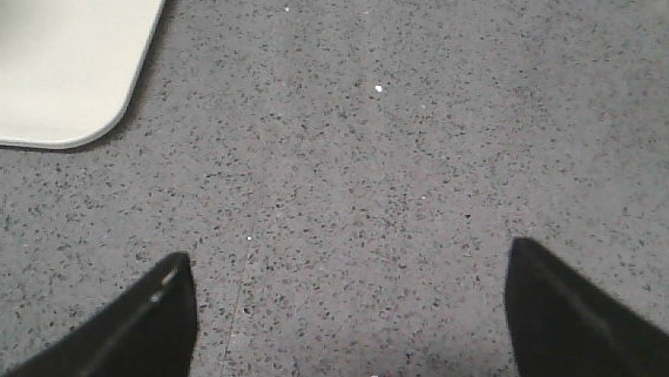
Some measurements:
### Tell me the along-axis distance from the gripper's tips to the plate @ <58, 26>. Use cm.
Around 30.5 cm to go.

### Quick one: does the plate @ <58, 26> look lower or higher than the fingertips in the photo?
In the photo, the plate @ <58, 26> appears higher than the fingertips.

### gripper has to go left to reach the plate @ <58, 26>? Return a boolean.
true

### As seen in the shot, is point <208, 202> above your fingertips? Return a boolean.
True.

